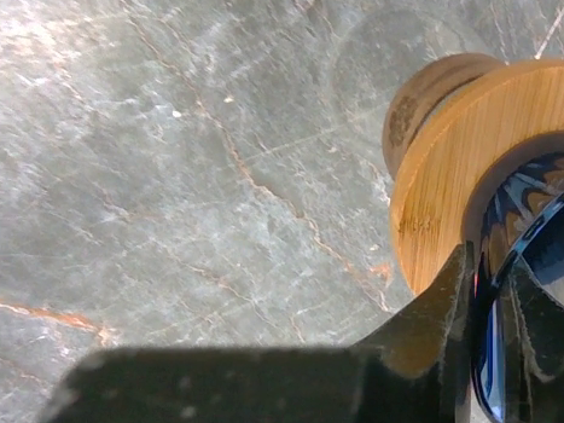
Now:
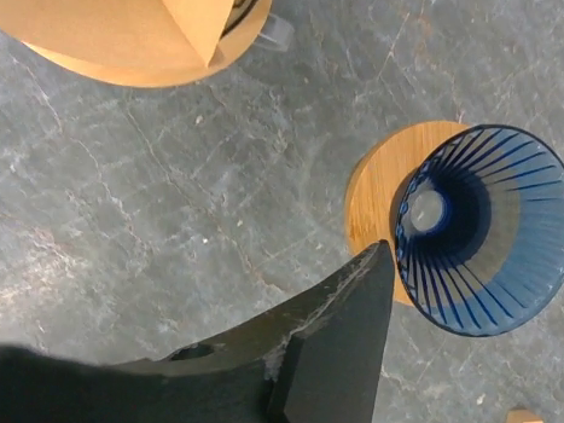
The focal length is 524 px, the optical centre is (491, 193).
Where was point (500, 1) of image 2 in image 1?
out of view
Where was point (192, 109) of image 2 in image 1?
out of view
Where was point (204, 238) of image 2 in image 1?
[175, 111]
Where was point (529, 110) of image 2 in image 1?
out of view
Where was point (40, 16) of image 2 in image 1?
out of view
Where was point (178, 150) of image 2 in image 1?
out of view
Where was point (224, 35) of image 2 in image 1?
out of view
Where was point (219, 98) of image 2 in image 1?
out of view
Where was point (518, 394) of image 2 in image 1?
hidden
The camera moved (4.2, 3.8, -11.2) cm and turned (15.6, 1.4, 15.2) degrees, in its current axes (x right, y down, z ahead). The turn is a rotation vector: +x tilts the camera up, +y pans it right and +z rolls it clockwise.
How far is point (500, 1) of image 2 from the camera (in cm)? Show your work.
In image 1: out of view, so can't triangulate
Depth by eye ≈ 45.0 cm
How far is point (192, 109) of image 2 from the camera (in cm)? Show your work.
In image 1: out of view, so can't triangulate
Depth by eye ≈ 33.6 cm
